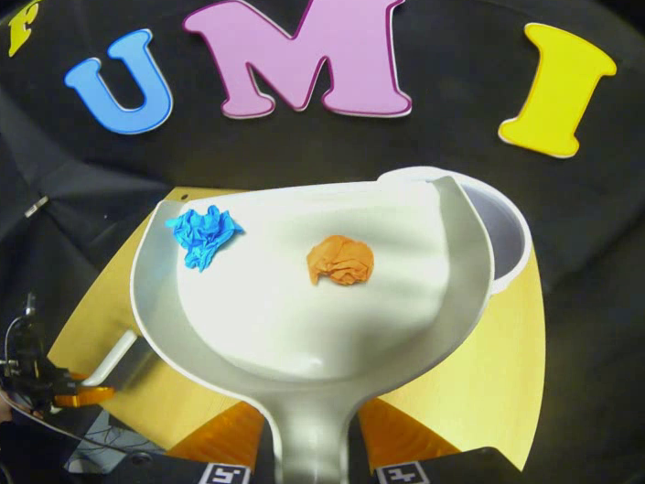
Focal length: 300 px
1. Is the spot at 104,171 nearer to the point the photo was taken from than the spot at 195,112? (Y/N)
N
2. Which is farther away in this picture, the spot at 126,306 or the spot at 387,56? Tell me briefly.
Looks like the spot at 126,306.
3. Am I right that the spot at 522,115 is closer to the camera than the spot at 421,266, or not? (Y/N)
N
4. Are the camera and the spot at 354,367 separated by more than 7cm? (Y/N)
Y
